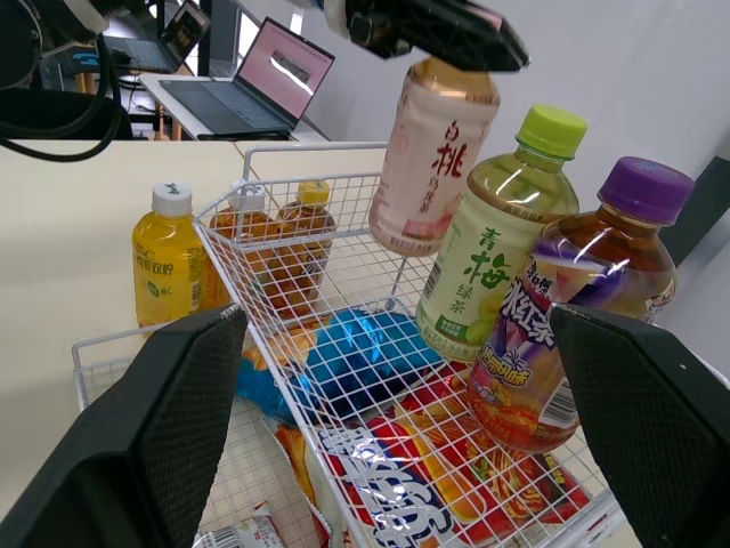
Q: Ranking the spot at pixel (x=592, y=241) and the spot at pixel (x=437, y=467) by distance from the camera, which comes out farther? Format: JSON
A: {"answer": "spot at pixel (x=437, y=467)"}
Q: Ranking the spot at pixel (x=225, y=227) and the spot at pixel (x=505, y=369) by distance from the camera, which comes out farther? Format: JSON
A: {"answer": "spot at pixel (x=225, y=227)"}
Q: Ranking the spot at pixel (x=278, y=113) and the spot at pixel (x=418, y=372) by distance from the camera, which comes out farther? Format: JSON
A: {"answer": "spot at pixel (x=278, y=113)"}
